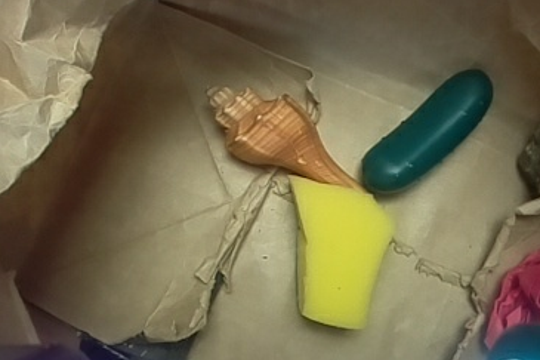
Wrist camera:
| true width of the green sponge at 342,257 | 3.6 cm |
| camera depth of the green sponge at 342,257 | 19.2 cm |
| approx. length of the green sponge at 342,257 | 5.6 cm |
